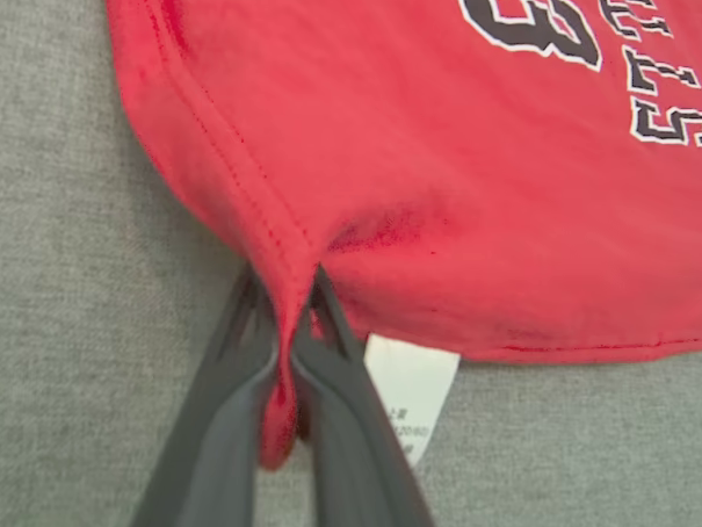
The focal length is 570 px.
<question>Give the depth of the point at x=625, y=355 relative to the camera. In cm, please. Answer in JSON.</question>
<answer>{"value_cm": 20.3}</answer>
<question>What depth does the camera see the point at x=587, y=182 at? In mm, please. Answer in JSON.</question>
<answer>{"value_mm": 224}</answer>
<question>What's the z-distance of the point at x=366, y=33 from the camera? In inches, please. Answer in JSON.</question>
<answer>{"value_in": 7.4}</answer>
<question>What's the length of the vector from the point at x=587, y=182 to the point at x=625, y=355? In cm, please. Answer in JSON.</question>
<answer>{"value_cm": 6.4}</answer>
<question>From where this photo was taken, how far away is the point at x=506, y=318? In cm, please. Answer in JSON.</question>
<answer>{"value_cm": 17.0}</answer>
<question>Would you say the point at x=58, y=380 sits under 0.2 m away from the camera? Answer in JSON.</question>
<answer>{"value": true}</answer>
